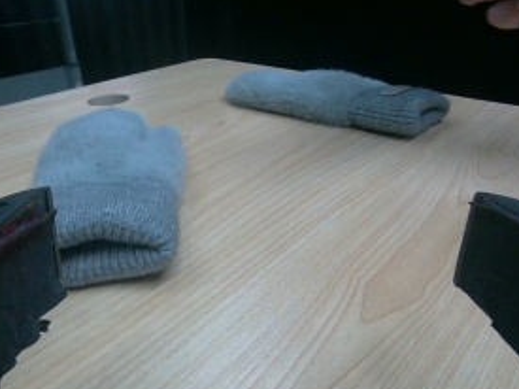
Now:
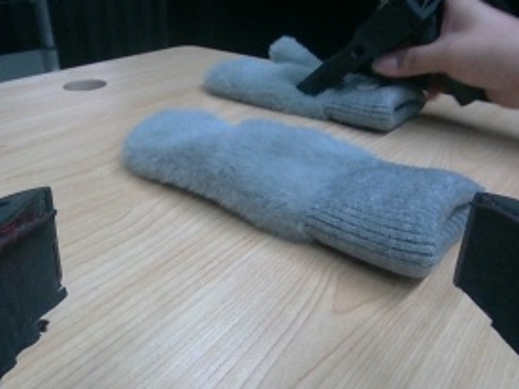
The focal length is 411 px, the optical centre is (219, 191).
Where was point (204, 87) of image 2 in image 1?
[226, 98]
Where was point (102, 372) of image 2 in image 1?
[133, 381]
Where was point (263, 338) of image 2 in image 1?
[290, 347]
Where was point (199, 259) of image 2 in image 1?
[224, 268]
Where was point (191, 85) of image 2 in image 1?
[213, 97]
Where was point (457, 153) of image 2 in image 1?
[485, 158]
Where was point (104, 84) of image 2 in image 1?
[127, 98]
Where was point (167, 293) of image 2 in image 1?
[193, 302]
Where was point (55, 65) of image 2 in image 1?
[78, 81]
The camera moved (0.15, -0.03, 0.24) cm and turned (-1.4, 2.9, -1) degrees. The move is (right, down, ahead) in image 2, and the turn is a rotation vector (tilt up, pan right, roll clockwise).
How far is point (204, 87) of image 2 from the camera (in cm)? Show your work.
In image 1: (226, 98)
Lens distortion: small
Corrected for the turn = (226, 98) rotated by (1.4, -2.9, 1) degrees = (207, 87)
Disparity in x = 207 - 204 = 3 px, too small to triangulate
Estimated depth ~ 47.1 cm
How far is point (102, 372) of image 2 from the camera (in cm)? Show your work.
In image 1: (133, 381)
Lens distortion: small
Corrected for the turn = (133, 381) rotated by (1.4, -2.9, 1) degrees = (109, 369)
Disparity in x = 109 - 102 = 7 px, too small to triangulate
Estimated depth ~ 15.0 cm
